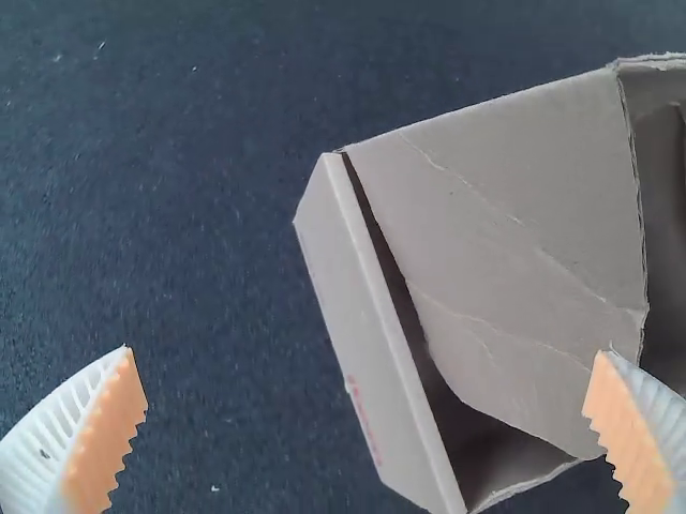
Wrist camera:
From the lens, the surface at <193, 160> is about 26 cm away.
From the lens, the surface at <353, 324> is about 21 cm away.
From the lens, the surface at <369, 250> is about 18 cm away.
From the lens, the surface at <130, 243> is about 25 cm away.
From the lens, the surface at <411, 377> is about 18 cm away.
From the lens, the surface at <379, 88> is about 29 cm away.
